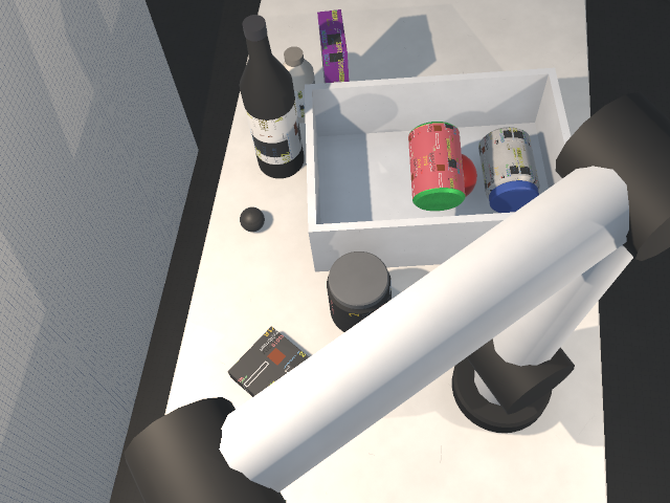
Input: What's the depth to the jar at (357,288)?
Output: 100.8 cm
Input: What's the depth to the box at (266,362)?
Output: 104.9 cm
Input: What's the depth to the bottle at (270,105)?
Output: 106.6 cm
